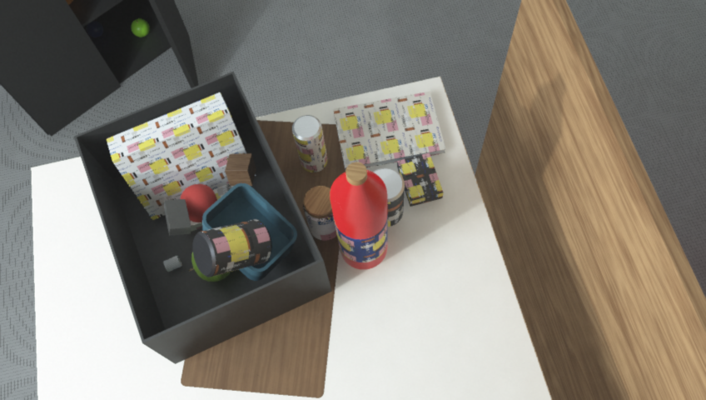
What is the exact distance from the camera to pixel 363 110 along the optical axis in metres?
1.325

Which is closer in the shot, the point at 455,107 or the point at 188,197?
the point at 188,197

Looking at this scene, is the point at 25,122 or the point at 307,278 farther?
the point at 25,122

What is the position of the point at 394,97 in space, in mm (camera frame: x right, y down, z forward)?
(83, -206, 1335)

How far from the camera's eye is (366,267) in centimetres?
119.8

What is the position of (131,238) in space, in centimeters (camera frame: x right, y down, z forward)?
(-41.3, 7.2, 123.6)

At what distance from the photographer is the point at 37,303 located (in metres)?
1.210

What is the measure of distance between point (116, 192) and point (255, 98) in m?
1.053

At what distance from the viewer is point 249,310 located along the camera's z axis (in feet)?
3.554

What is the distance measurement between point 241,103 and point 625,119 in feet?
4.688

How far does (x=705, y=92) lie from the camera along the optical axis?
2200 millimetres

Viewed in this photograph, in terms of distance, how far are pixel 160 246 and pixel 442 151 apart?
1.863ft

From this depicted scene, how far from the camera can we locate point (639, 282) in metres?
1.009

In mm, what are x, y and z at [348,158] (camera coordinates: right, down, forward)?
(-9, -80, 1282)

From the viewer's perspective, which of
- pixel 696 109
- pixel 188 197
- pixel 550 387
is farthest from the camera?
pixel 696 109

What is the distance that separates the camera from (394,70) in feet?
7.536

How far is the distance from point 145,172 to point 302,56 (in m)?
1.282

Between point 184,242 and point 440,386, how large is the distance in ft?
1.754

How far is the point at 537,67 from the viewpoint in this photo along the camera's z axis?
1.223m

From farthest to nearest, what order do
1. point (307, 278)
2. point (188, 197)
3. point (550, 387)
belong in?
point (550, 387)
point (188, 197)
point (307, 278)

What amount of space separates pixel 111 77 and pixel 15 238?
615mm

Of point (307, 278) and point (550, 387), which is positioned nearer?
point (307, 278)

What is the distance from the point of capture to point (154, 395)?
3.714 ft
